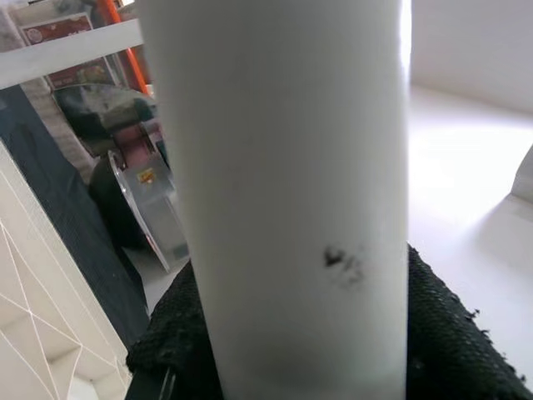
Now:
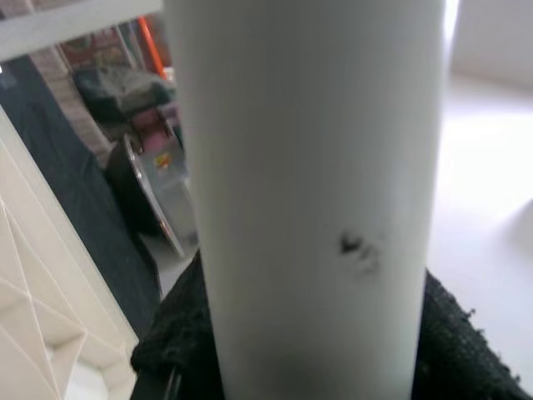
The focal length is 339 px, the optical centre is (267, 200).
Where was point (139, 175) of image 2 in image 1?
[123, 190]
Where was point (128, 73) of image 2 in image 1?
[111, 90]
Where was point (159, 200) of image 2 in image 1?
[144, 214]
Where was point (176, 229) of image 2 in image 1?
[160, 243]
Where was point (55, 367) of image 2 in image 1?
[53, 380]
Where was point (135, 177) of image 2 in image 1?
[119, 193]
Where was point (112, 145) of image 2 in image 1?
[95, 161]
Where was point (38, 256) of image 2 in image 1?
[34, 273]
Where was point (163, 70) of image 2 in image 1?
[146, 87]
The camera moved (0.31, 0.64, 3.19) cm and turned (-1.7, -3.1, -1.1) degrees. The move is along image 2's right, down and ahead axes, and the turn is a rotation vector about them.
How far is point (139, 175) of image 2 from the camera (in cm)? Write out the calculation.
Same point in image 1: (123, 190)
Lens distortion: small
Without the rotation = (123, 190) rotated by (1.7, 3.1, 1.1) degrees = (144, 178)
Shift in x = 144 − 139 = 5 px, too small to triangulate
Depth ≈ 87.3 cm
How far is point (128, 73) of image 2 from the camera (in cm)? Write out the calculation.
Same point in image 1: (111, 90)
Lens distortion: small
Without the rotation = (111, 90) rotated by (1.7, 3.1, 1.1) degrees = (133, 79)
Shift in y = 79 − 73 = 6 px, too small to triangulate
Depth ≈ 99.6 cm
